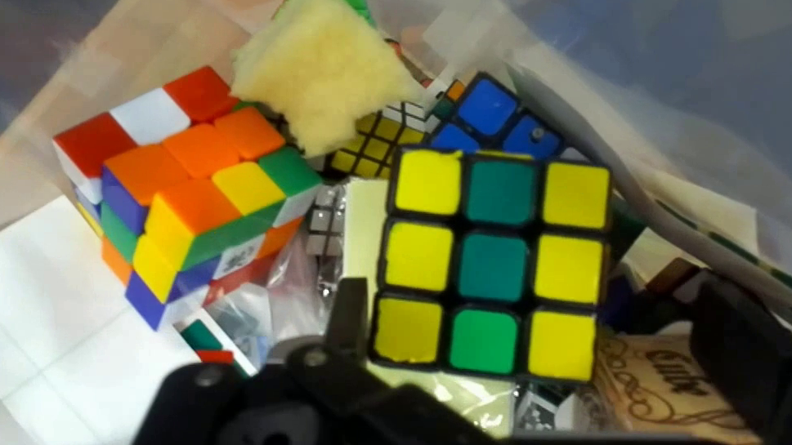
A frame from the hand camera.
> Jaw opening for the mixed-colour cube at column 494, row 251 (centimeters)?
5.4 cm
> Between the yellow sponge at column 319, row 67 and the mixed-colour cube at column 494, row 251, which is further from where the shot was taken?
the yellow sponge
